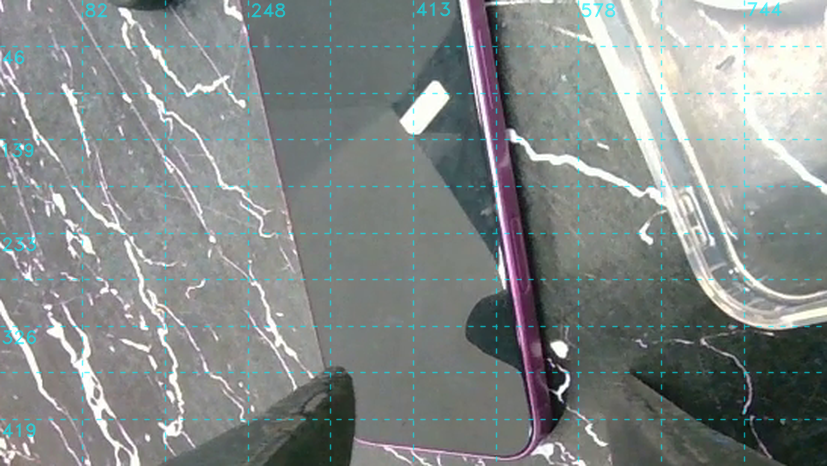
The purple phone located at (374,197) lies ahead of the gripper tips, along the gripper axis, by 2.1 in.
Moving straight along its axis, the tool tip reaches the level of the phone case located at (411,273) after 1.5 in.
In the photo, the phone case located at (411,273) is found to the left of the gripper.
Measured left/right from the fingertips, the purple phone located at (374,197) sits 1.1 in left.
